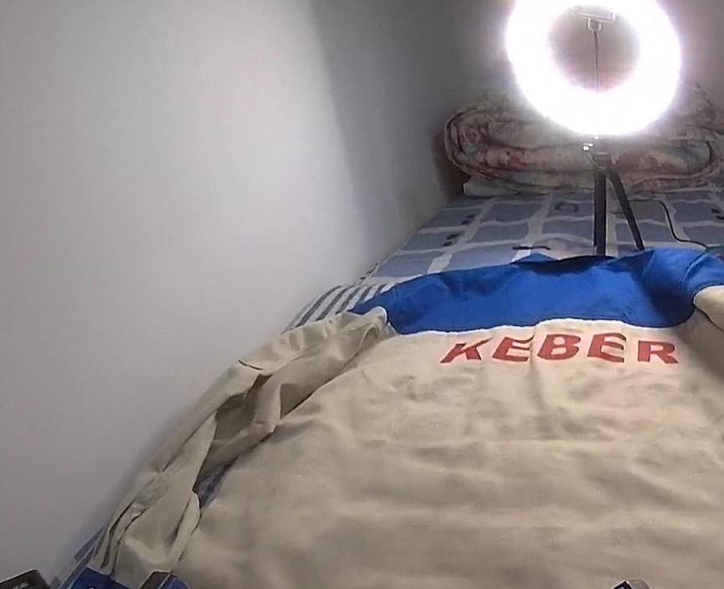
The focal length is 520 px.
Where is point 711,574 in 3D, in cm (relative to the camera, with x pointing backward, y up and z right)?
(-21.7, -14.9, 20.6)

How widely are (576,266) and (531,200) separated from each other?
1.802 ft

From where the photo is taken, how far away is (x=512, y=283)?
0.686 metres

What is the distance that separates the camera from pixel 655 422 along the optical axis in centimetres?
35.8

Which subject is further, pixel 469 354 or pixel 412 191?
pixel 412 191

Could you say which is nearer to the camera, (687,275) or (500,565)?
(500,565)

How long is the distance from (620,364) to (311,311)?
1.611 ft

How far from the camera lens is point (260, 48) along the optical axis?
762 millimetres

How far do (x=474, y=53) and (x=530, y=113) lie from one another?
0.384 m

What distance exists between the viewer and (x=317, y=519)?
0.363 metres

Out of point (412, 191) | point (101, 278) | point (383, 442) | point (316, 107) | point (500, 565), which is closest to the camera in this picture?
point (500, 565)

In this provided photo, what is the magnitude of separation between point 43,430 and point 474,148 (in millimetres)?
1127

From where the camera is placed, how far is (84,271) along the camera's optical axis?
1.702 ft

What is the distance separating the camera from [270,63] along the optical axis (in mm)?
781

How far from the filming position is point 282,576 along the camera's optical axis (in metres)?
0.318

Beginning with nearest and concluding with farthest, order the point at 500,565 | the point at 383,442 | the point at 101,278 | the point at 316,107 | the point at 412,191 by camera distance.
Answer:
the point at 500,565, the point at 383,442, the point at 101,278, the point at 316,107, the point at 412,191

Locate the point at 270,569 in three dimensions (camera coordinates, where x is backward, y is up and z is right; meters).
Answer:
(-0.327, -0.192, -0.068)

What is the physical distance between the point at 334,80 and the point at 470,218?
1.427 ft

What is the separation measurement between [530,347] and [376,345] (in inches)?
7.25

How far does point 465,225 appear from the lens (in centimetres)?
110.2

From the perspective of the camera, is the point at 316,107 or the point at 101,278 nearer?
the point at 101,278

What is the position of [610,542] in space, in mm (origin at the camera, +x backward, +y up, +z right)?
(-261, -143, 153)

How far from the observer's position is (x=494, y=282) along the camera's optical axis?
69.2 cm
